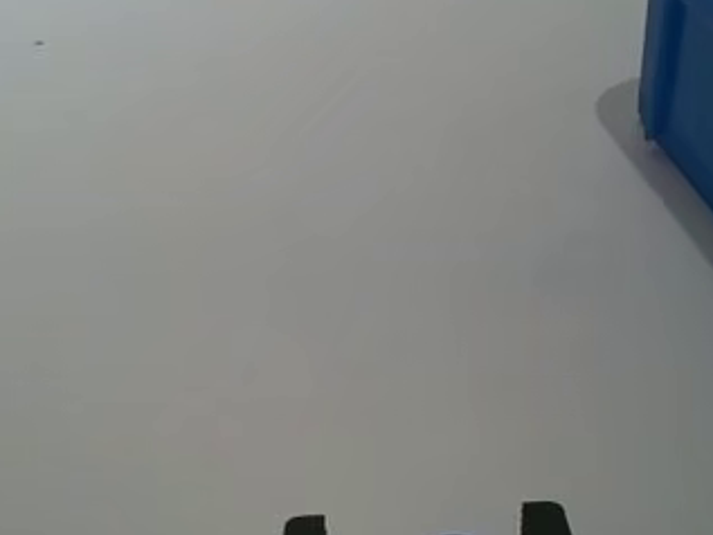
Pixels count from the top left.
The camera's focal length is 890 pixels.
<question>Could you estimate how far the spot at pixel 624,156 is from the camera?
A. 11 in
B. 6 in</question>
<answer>A.</answer>
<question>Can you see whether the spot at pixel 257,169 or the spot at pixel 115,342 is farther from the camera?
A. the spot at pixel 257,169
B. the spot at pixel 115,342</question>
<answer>A.</answer>
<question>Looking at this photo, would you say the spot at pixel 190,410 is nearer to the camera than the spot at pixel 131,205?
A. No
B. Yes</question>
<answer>B.</answer>
